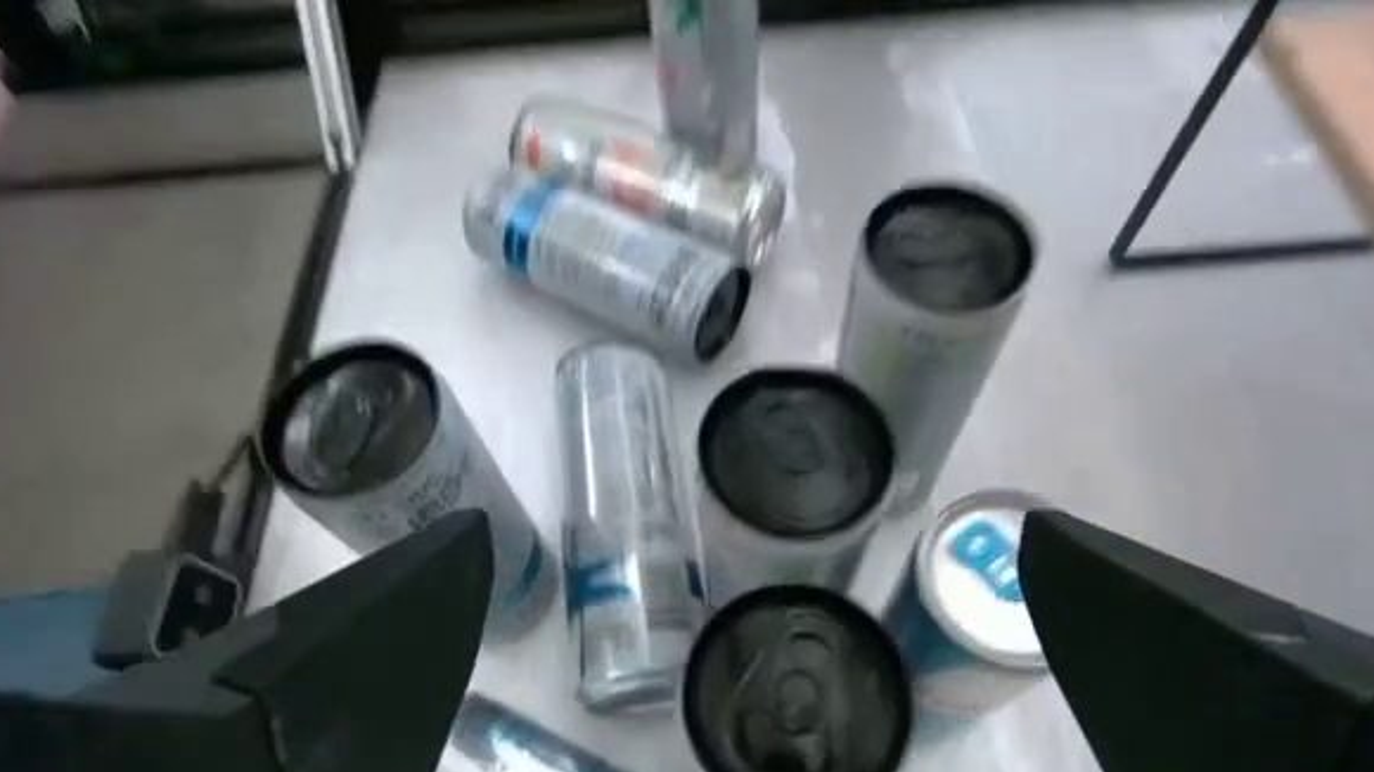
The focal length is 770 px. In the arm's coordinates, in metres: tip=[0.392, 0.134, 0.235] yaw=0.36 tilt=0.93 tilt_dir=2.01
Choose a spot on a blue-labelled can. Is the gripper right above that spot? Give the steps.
Blue-labelled can: pixel (958, 623)
Where the gripper would land: (773, 693)
Gap right in the picture ≈ 0.051 m
Gap up in the picture ≈ 0.022 m
Picture right, in the arm's axes = (cos(yaw), sin(yaw)) = (cos(0.36), sin(0.36)) = (0.936, 0.352)
Picture up, in the arm's axes = (-sin(yaw), cos(yaw)) = (-0.352, 0.936)
Move = gap right × picture right + gap up × picture up = 0.051 × (0.936, 0.352) + 0.022 × (-0.352, 0.936) = (0.040, 0.039) m
Goal = tip + move = (0.392, 0.134) + (0.040, 0.039) = (0.432, 0.173) m
Length of the move = √(0.040² + 0.039²) = 0.056 m
Lined up (within 0.02 m)? 0.056 ≥ 0.02, so no
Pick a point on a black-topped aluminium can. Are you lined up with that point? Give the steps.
Black-topped aluminium can: pixel (946, 245)
Where the gripper would land: (773, 693)
Gap right in the picture ≈ 0.064 m
Gap up in the picture ≈ 0.138 m
Picture right, in the arm's axes = (cos(yaw), sin(yaw)) = (cos(0.36), sin(0.36)) = (0.936, 0.352)
Picture up, in the arm's axes = (-sin(yaw), cos(yaw)) = (-0.352, 0.936)
Move = gap right × picture right + gap up × picture up = 0.064 × (0.936, 0.352) + 0.138 × (-0.352, 0.936) = (0.011, 0.152) m
Goal = tip + move = (0.392, 0.134) + (0.011, 0.152) = (0.403, 0.286) m
Length of the move = √(0.011² + 0.152²) = 0.152 m
Lined up (within 0.02 m)? 0.152 ≥ 0.02, so no
